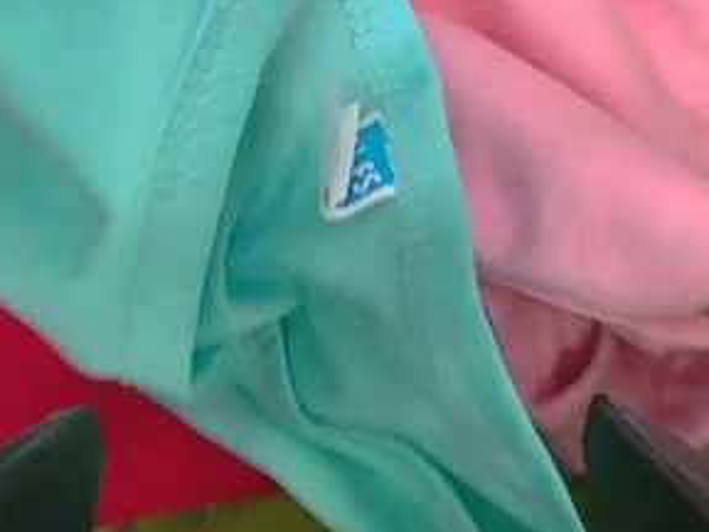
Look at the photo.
As for pixel [449, 530] and pixel [203, 227], the farther away is pixel [449, 530].
Relative to the camera, pixel [404, 415] sits at a depth of 7.9in.
From the camera's viewpoint, the farther of pixel [272, 444] and pixel [48, 301] is pixel [272, 444].
Pixel [279, 348] has a depth from the camera of 8.2in.
Along the camera's viewing axis, pixel [609, 299] is 7.8in out.
